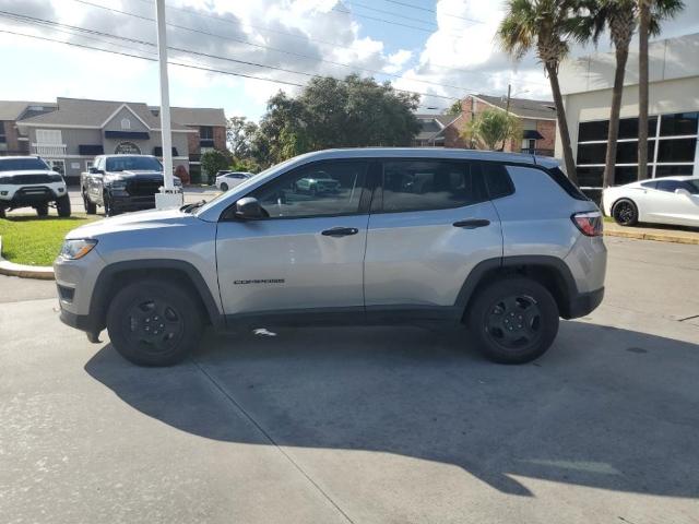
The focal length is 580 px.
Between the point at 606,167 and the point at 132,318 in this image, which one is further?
the point at 606,167

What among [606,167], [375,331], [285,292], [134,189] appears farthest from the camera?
[606,167]

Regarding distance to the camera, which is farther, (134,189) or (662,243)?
(134,189)

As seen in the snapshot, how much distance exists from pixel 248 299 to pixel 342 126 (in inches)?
1713

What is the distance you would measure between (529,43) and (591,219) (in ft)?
50.7

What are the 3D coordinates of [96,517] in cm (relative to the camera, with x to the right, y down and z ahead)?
(-122, 124, 278)

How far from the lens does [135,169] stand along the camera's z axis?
53.3ft

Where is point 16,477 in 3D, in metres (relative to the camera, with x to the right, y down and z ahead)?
(-1.81, 1.17, 3.14)

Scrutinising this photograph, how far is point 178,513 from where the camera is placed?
111 inches

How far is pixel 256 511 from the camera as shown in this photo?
2.85 metres

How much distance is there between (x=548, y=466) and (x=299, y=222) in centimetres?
253

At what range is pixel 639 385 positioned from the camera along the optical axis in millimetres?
4461

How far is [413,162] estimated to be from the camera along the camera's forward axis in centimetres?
484

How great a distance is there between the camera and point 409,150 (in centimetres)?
493

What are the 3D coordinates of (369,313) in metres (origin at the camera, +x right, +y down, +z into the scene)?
(0.17, 0.43, 4.77)

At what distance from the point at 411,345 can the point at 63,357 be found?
3142mm

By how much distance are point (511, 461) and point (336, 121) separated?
147 feet

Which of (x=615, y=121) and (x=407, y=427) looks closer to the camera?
(x=407, y=427)

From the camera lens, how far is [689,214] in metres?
13.6

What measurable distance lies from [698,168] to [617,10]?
5.49 meters

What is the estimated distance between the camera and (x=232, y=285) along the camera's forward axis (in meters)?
4.62

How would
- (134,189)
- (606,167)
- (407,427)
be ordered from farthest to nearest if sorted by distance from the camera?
(606,167) > (134,189) > (407,427)

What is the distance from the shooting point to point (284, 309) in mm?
4711
